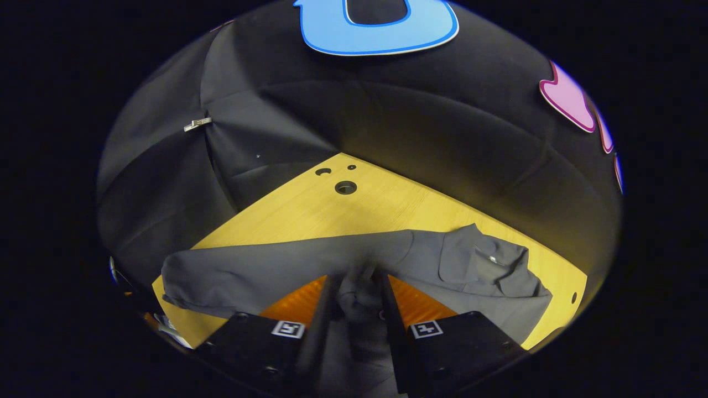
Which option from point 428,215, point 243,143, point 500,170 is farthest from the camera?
point 243,143

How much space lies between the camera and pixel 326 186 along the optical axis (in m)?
0.463

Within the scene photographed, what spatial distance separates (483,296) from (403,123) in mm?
399

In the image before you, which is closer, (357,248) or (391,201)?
(357,248)

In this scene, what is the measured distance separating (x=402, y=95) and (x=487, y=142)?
0.174 metres

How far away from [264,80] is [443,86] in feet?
1.559

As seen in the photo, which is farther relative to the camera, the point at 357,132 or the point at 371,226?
the point at 357,132

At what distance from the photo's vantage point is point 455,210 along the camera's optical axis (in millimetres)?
383

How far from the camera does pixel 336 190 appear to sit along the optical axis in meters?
0.447

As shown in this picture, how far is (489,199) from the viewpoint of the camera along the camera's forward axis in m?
0.318

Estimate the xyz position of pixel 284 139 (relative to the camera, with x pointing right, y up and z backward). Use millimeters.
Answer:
(-252, 257, -556)

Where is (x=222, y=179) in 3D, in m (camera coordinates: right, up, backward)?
(-0.590, 0.122, -0.619)

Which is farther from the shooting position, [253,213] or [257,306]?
[253,213]

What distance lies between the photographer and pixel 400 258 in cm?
27.9

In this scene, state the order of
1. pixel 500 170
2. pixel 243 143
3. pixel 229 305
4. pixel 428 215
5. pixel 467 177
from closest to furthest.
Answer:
pixel 229 305 → pixel 500 170 → pixel 467 177 → pixel 428 215 → pixel 243 143

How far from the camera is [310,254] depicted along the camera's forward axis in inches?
11.42

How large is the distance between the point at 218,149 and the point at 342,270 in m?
0.736

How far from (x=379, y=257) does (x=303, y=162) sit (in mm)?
489

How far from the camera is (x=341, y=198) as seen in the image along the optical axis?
425mm

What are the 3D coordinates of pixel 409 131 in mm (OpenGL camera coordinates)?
(110, 166, -320)

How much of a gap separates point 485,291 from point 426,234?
0.179 meters

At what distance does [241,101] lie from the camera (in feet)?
1.393

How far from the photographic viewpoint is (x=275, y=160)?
61.8 cm
